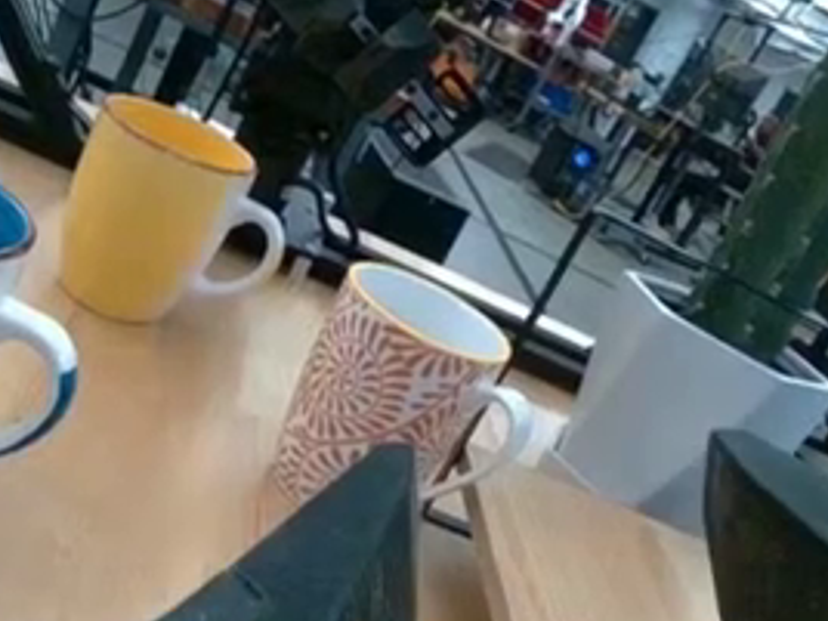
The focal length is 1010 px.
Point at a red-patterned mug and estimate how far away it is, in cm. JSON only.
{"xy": [409, 353], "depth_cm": 42.6}
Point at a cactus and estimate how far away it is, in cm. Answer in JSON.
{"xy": [801, 208], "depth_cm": 56.9}
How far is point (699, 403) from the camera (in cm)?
56.3
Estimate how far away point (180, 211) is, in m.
0.51
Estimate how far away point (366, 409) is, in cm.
43.5
